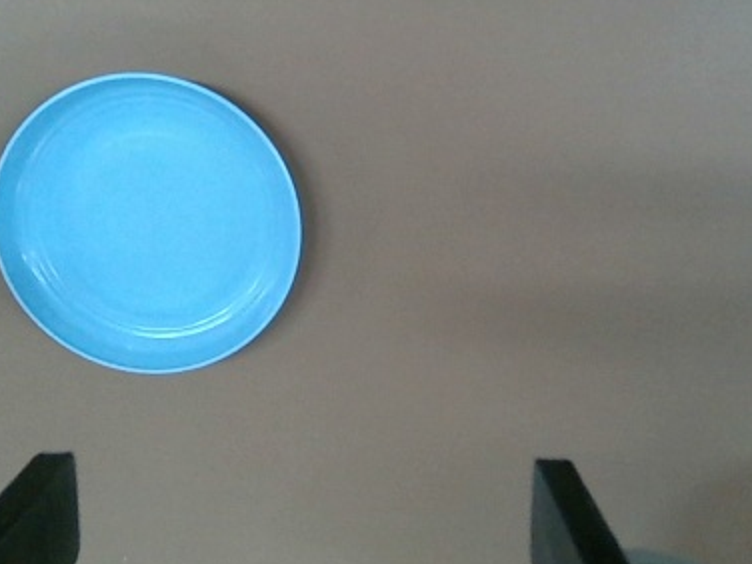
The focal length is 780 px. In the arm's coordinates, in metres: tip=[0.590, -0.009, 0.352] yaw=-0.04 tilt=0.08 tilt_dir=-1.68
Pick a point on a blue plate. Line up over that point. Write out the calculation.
Blue plate: at (143, 207)
Spot straight below the gripper: (344, 179)
Gap right in the image ≈ -0.133 m
Gap up in the image ≈ -0.016 m
Image right, in the arm's axes = (cos(yaw), sin(yaw)) = (cos(-0.04), sin(-0.04)) = (0.999, -0.040)
Image up, in the arm's axes = (-sin(yaw), cos(yaw)) = (0.040, 0.999)
Move = gap right × image right + gap up × image up = -0.133 × (0.999, -0.040) + (-0.016) × (0.040, 0.999) = (-0.134, -0.011) m
Target = tip + move = (0.590, -0.009) + (-0.134, -0.011) = (0.456, -0.020) m
Distance to move = √((-0.134)² + (-0.011)²) = 0.134 m
Lined up before the move (within 0.02 m)? 0.134 ≥ 0.02, so no
